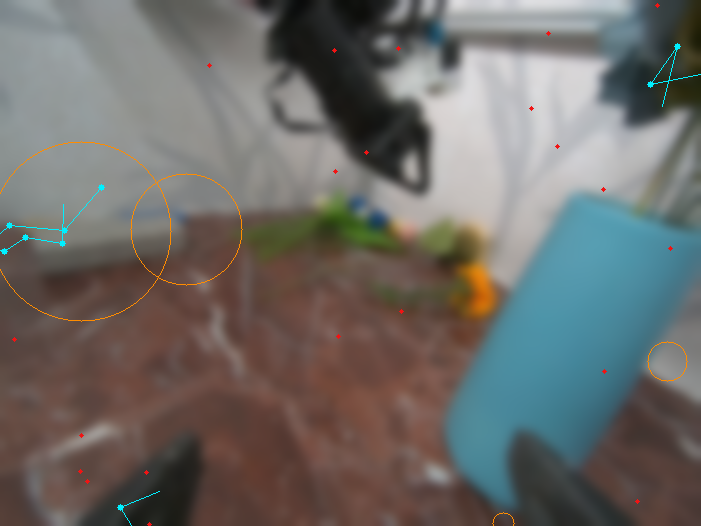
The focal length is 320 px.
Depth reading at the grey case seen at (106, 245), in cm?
About 40.6 centimeters.

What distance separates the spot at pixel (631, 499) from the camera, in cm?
About 27.4 centimeters.

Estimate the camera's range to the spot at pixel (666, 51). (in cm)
About 17.2 centimeters.

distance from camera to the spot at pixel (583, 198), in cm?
About 18.5 centimeters.

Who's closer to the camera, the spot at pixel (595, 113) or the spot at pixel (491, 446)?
The spot at pixel (491, 446).

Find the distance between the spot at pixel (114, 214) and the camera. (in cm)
About 59.4 centimeters.

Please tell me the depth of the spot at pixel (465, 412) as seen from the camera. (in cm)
About 25.5 centimeters.

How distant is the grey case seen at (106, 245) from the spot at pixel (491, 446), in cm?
About 47.2 centimeters.

